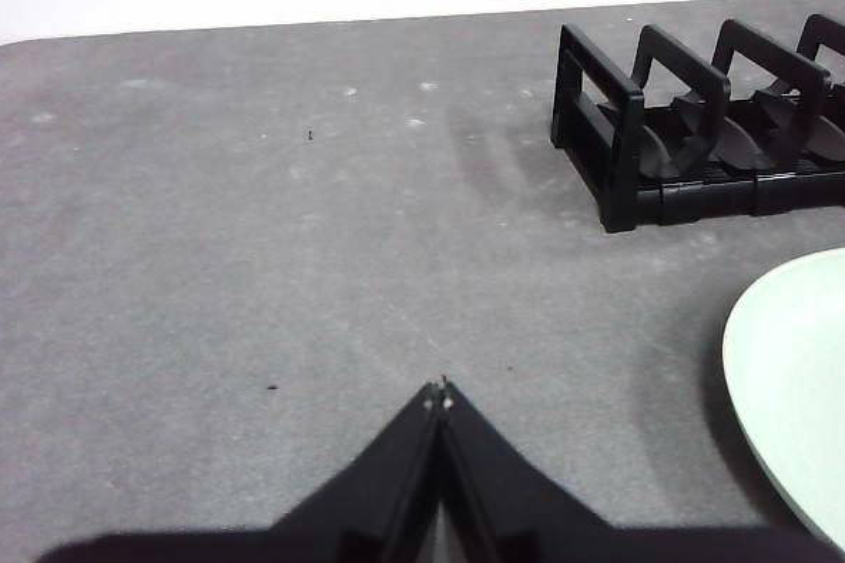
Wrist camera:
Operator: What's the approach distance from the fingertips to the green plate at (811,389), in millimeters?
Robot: In the pointing direction, the distance still to close between the jaws and the green plate at (811,389) is 114 millimeters.
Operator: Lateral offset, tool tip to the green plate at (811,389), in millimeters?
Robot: Measured sideways from the fingers, the position of the green plate at (811,389) is 150 millimeters right.
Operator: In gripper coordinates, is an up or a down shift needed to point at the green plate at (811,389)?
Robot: To aim directly at the green plate at (811,389), the end effector must shift, in its own frame, down.
